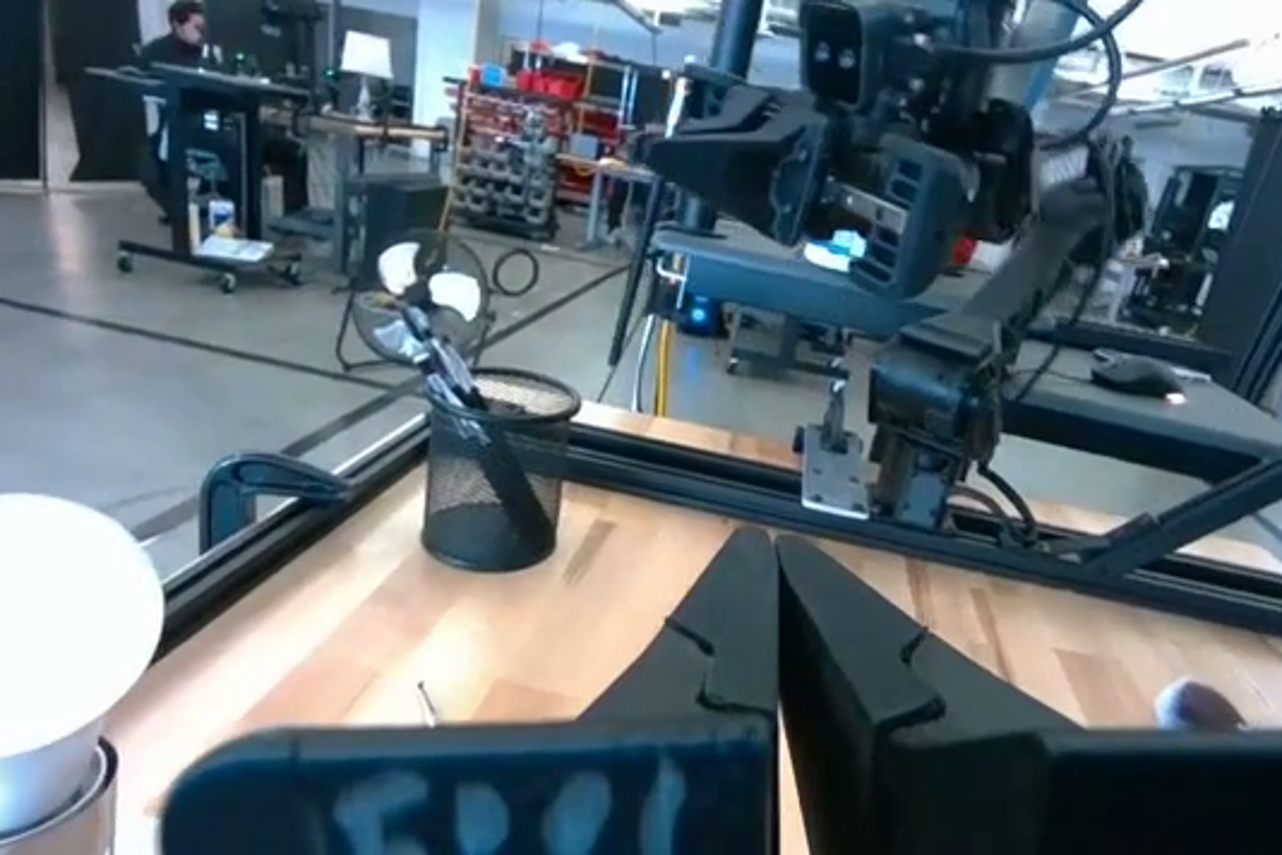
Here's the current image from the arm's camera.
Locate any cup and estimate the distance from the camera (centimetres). x=493, y=471, 44.7 centimeters
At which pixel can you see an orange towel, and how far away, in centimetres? not in this picture
